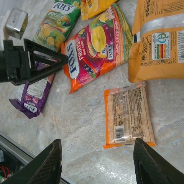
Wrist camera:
Prompt: how much do we shift the wrist sideways to center the fingers on the green packet located at (56, 24)
I need it in cm.
Response: 10.0 to the left

Prompt: In the wrist camera's image, what's the vertical gap between the large orange pouch located at (174, 42) and the gripper's pointing direction? I need it in cm.
Response: 4.6 up

Prompt: Distance from the end of the fingers to the purple packet located at (34, 92), please. I need it in cm. Just the number.
Response: 31.5

Prompt: If the gripper moves 20 cm in the direction it points, is it still short of the large orange pouch located at (174, 42), or not?
Response: no

Prompt: What's the distance between the gripper's fingertips and the printed back label located at (129, 115)? I need it in cm. Just the number.
Response: 14.3

